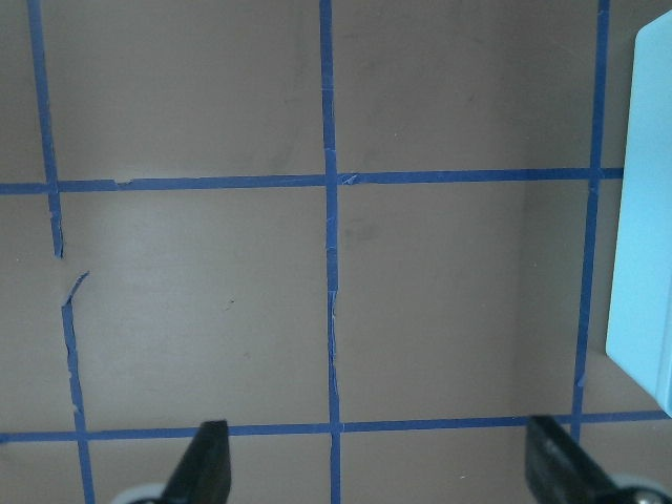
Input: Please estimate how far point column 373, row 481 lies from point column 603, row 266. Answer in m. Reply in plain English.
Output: Looks like 0.306 m.
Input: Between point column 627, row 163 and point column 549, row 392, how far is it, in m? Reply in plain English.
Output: About 0.227 m, straight-line.
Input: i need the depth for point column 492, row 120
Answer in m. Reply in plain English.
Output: The camera is 0.430 m from point column 492, row 120.
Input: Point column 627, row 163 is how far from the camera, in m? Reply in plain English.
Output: I'd estimate 0.436 m.
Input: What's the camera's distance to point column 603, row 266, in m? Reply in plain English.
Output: Around 0.456 m.
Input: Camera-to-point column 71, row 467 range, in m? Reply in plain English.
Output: It's roughly 0.481 m from the lens.
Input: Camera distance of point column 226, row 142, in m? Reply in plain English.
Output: Looks like 0.428 m.
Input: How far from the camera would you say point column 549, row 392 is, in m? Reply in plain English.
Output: The camera is 0.478 m from point column 549, row 392.
